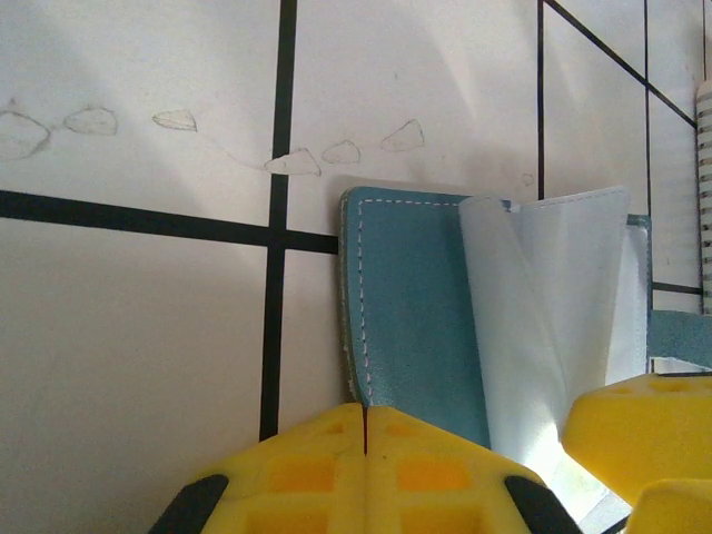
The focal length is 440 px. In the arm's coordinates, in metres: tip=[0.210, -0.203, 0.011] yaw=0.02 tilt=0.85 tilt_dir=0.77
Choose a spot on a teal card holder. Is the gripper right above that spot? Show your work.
Teal card holder: at (412, 302)
Spot straight below the gripper: (349, 425)
Offset right in the picture ≈ 0.014 m
Offset up in the picture ≈ 0.027 m
Picture right, in the arm's axes = (cos(yaw), sin(yaw)) = (cos(0.02), sin(0.02)) = (1.000, 0.020)
Picture up, in the arm's axes = (-sin(yaw), cos(yaw)) = (-0.020, 1.000)
Move = offset right × picture right + offset up × picture up = 0.014 × (1.000, 0.020) + 0.027 × (-0.020, 1.000) = (0.013, 0.027) m
New position = tip + move = (0.210, -0.203) + (0.013, 0.027) = (0.223, -0.176) m
Length of the move = √(0.013² + 0.027²) = 0.030 m
Lined up (within 0.02 m)? 0.030 ≥ 0.02, so no
